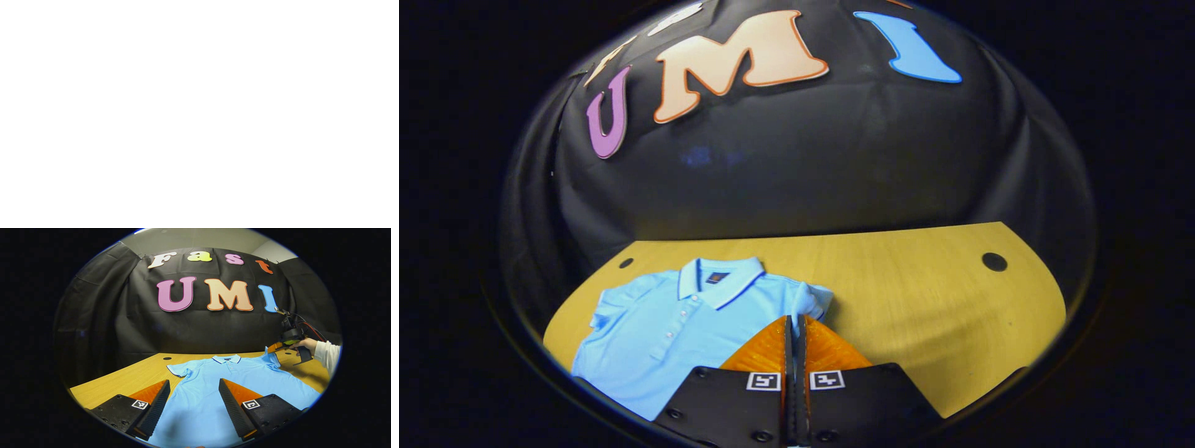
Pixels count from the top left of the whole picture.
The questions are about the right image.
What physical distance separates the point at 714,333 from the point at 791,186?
1.007 ft

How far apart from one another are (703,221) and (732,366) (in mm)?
427

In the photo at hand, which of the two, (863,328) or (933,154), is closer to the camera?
(863,328)

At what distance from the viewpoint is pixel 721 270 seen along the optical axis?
0.339 metres

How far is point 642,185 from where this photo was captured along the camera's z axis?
384mm

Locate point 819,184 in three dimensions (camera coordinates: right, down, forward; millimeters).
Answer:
(40, -96, 358)

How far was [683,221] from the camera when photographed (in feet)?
1.455

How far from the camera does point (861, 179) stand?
0.342 m

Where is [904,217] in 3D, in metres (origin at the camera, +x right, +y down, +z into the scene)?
(0.224, -0.029, 0.374)

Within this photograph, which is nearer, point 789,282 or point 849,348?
point 849,348

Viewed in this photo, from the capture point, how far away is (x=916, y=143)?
0.285 meters

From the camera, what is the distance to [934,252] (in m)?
0.288

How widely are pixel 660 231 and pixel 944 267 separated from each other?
0.667 meters

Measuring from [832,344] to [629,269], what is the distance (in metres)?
0.544

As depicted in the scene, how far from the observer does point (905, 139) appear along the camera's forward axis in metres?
0.286

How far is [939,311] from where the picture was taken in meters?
0.184

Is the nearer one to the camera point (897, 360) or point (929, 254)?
point (897, 360)

